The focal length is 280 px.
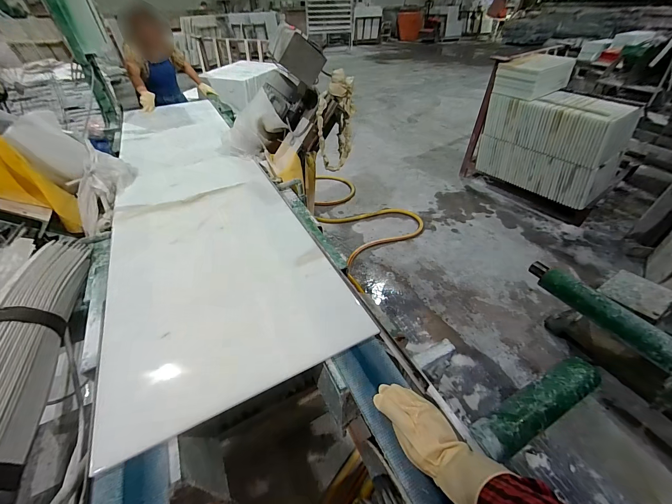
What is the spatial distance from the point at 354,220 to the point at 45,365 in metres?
1.830

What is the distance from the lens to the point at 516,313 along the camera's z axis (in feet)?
5.389

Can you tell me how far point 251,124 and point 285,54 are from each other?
35.8 cm

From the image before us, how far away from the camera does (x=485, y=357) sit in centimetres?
143.4

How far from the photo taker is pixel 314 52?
115.9 centimetres

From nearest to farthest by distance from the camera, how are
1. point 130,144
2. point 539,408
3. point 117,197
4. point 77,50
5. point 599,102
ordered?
point 539,408 → point 117,197 → point 130,144 → point 77,50 → point 599,102

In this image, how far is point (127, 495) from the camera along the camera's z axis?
0.480 metres

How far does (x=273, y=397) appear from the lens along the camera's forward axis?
0.984 m

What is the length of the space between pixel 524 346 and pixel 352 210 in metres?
1.466

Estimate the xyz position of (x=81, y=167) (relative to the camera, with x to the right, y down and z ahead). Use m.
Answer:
(-1.012, -0.334, 1.126)

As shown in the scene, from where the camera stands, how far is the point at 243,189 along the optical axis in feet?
3.902

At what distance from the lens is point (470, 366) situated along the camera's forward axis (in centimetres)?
140.7

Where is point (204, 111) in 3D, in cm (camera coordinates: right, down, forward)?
(-90.3, -96.0, 194.4)

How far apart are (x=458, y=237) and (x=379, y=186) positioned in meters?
0.866

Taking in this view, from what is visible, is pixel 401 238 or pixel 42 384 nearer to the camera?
pixel 42 384

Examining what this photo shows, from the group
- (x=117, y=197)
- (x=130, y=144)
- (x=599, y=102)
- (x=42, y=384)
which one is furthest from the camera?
(x=599, y=102)

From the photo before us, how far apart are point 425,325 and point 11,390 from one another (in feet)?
5.174

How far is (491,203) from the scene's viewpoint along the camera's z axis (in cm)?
240.9

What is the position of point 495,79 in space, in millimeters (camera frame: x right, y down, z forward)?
(1181, -1279, 2099)

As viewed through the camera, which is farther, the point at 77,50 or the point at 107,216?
the point at 77,50

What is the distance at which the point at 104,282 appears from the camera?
0.832 metres

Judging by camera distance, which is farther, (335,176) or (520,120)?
(335,176)

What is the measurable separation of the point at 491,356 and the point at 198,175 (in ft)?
5.545
